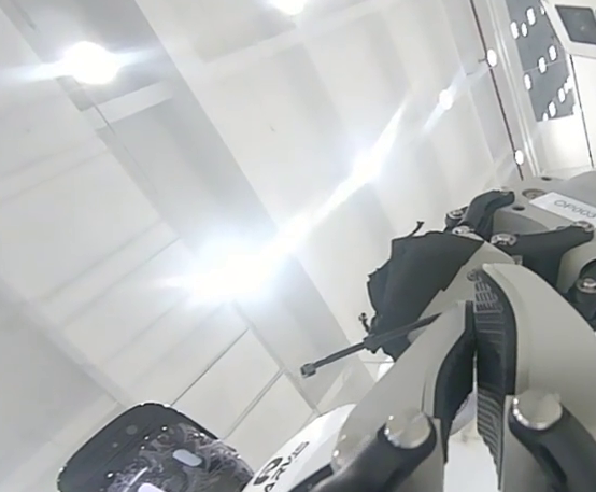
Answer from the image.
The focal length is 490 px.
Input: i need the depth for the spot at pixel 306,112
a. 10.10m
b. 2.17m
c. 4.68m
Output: c. 4.68m
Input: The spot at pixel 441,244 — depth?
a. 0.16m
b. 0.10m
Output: a. 0.16m
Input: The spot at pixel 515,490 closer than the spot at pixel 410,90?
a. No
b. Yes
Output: b. Yes
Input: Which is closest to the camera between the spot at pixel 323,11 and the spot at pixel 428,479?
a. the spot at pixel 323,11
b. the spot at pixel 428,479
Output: b. the spot at pixel 428,479
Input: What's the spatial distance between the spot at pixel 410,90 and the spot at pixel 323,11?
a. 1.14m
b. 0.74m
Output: a. 1.14m
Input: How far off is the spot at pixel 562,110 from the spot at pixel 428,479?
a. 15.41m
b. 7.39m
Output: b. 7.39m
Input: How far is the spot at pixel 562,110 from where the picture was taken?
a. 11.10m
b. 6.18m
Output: b. 6.18m
